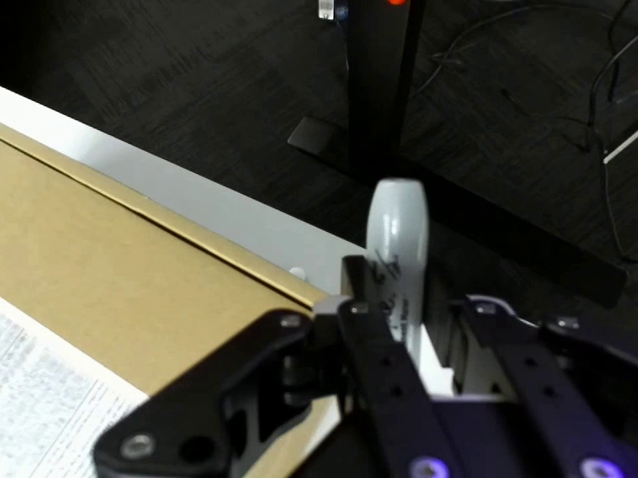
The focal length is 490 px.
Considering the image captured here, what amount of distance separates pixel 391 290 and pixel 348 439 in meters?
0.08

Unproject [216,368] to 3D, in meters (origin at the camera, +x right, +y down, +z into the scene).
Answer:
(-0.021, 0.027, 0.101)

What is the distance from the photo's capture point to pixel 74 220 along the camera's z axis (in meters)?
0.26

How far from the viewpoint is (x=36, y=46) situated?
123.2 centimetres

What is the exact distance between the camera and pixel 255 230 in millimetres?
347

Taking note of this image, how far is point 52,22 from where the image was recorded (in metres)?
1.26

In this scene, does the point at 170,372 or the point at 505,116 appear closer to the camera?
the point at 170,372

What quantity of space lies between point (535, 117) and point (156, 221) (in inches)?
42.01

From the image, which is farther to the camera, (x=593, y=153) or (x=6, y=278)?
(x=593, y=153)

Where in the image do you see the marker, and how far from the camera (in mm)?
(399,243), 162 mm

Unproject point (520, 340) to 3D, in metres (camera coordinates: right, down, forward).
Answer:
(0.047, 0.024, 0.115)

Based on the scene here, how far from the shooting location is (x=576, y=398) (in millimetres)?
90

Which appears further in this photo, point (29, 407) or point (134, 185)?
point (134, 185)

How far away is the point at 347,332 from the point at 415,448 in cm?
4.5

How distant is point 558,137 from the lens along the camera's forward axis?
109.4cm

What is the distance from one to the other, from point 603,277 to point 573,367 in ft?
3.19

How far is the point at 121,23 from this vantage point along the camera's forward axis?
4.078ft

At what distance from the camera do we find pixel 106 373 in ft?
0.75
